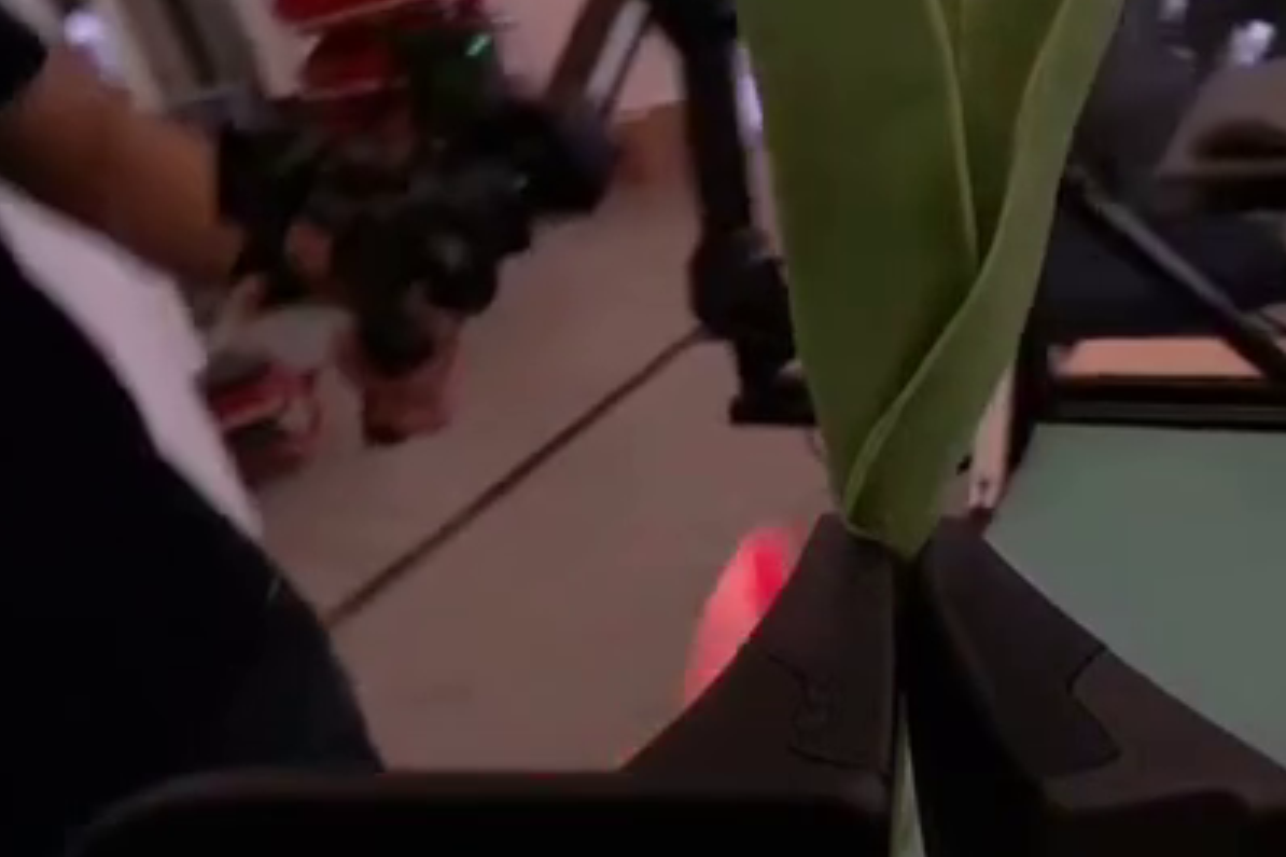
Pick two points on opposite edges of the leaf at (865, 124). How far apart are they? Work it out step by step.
Actual span ≈ 1.8 cm
Endpoints: (771, 143), (958, 107)
Apparent span = √((958 - 771)² + (143 - 107)²) = 190 px
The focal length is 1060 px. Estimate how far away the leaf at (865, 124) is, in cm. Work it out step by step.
Depth = focal length · actual span / apparent span = 1060 · 1.8 / 190 = 10.0 cm
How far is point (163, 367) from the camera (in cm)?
259.7
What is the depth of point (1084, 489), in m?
0.745
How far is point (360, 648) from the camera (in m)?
2.369
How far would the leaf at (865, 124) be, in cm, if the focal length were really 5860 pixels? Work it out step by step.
Depth = focal length · actual span / apparent span = 5860 · 1.8 / 190 = 55.5 cm
